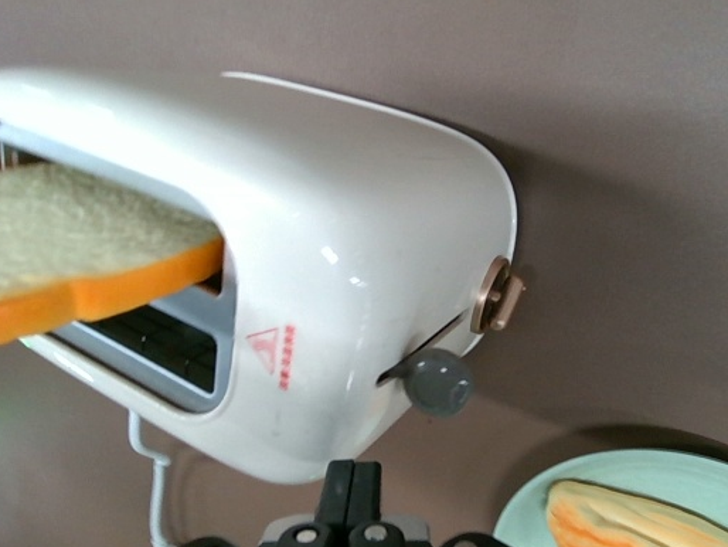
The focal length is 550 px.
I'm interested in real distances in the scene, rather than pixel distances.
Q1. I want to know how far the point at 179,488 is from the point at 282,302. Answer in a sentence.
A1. Between the point at 179,488 and the point at 282,302, the distance is 411 mm.

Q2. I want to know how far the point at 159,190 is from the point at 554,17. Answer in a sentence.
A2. Between the point at 159,190 and the point at 554,17, the distance is 198 mm.

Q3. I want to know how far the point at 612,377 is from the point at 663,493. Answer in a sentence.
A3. Between the point at 612,377 and the point at 663,493, the distance is 69 mm.

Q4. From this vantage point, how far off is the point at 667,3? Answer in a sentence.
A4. The camera is separated from the point at 667,3 by 235 mm.

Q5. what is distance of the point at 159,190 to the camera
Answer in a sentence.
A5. From where the picture was taken, the point at 159,190 is about 191 mm away.

